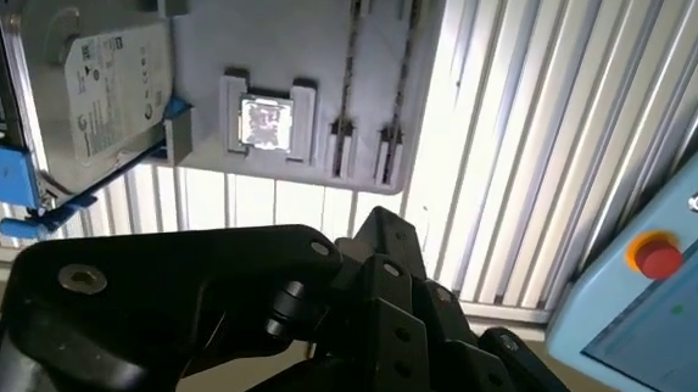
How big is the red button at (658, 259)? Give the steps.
True span ≈ 2.9 cm
Edge pixels: (643, 274), (673, 245)
Span in the image = √((673 − 643)² + (274 − 245)²) = 42 px
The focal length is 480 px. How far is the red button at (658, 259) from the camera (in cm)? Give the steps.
Depth = focal length × true span / span in the image = 480 × 2.9 / 42 = 33.1 cm
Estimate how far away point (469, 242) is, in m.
0.405
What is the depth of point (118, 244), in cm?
8.1
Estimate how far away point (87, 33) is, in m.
0.226
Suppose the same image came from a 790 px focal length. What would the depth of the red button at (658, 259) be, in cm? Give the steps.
Depth = focal length × true span / span in the image = 790 × 2.9 / 42 = 54.5 cm
